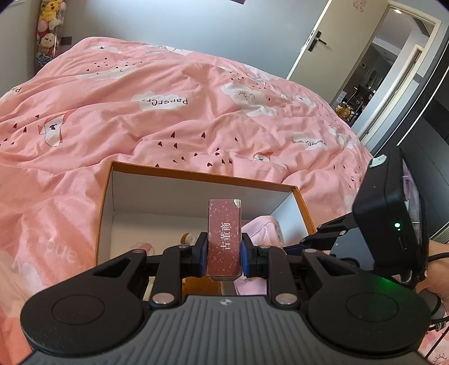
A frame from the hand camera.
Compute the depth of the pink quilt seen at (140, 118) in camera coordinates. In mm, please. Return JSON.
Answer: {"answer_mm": 465}
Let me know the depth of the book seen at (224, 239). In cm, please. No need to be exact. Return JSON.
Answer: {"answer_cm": 13}
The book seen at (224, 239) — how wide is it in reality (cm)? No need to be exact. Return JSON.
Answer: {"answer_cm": 2}
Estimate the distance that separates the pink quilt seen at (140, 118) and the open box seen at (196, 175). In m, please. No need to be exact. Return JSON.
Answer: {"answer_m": 0.29}
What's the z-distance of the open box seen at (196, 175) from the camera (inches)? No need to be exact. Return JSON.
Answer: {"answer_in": 11}
